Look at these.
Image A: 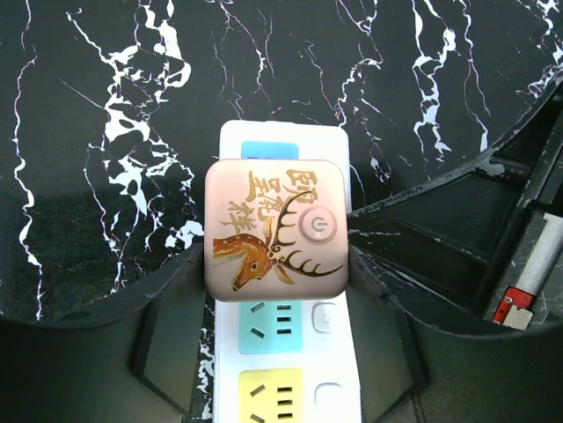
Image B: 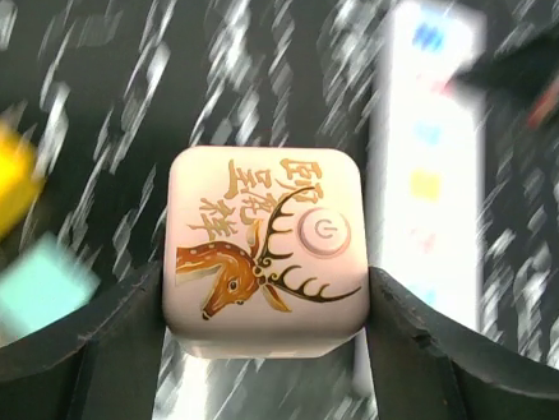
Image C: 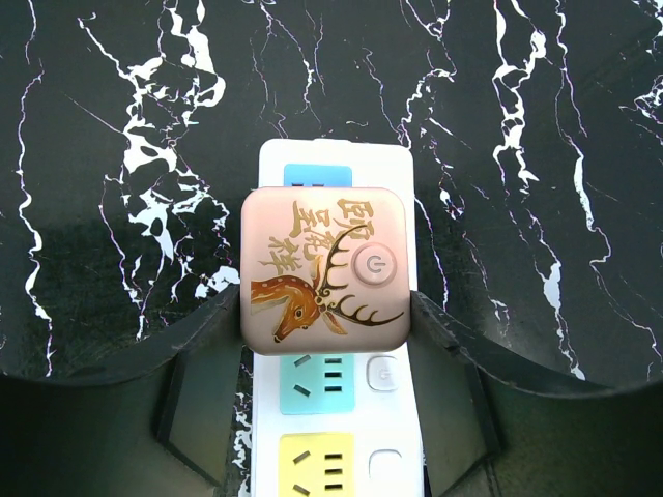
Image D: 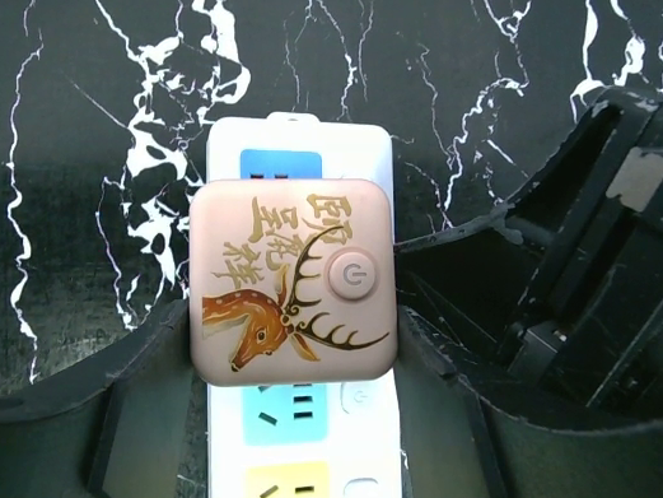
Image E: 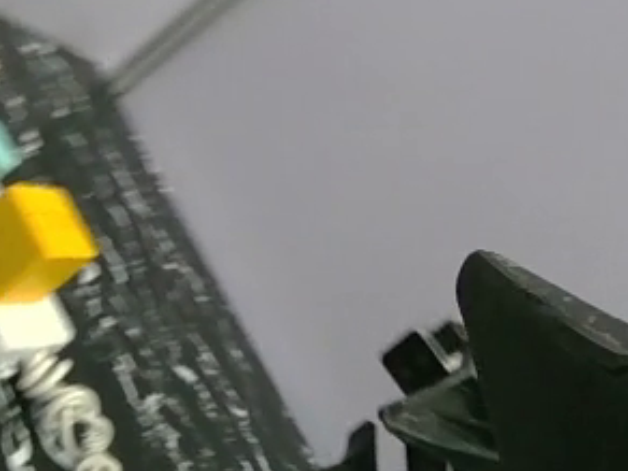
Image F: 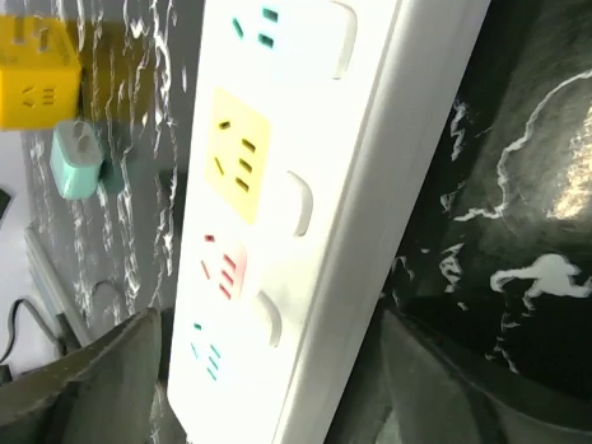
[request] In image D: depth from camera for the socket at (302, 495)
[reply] about 0.181 m
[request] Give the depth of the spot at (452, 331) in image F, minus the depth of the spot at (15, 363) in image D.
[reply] -0.074 m
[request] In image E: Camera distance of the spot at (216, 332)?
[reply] about 0.896 m
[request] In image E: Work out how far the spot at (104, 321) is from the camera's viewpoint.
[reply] about 0.724 m
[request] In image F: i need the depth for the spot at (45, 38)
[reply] about 0.359 m
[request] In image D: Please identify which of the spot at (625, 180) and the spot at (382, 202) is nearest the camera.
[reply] the spot at (625, 180)
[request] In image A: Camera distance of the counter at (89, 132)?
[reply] about 0.217 m
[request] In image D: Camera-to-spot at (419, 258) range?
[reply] about 0.167 m
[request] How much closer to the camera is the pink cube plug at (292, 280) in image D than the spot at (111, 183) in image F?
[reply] 0.227 m
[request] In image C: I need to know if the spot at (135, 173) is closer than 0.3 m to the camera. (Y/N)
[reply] Y
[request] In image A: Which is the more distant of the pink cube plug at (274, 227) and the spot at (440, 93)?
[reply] the spot at (440, 93)
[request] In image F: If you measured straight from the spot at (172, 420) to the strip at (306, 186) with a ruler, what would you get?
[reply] about 0.270 m
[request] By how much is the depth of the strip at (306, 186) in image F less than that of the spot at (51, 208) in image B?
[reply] 0.181 m
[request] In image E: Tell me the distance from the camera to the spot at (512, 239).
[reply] about 0.915 m
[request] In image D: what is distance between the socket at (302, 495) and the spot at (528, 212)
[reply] about 0.129 m
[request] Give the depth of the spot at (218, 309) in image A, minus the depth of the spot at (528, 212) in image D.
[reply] 0.056 m
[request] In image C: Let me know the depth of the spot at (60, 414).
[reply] about 0.047 m
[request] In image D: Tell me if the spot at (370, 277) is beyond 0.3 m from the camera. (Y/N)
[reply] N
